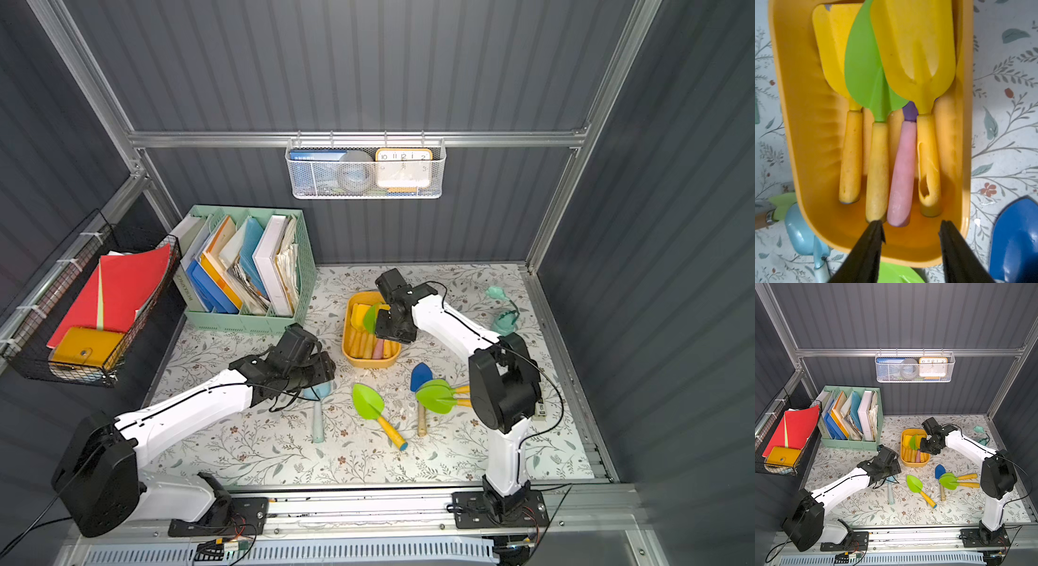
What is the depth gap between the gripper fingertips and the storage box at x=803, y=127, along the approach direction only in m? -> 0.091 metres
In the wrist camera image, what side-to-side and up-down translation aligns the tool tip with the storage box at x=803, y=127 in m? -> 0.116 metres left / 0.023 metres up
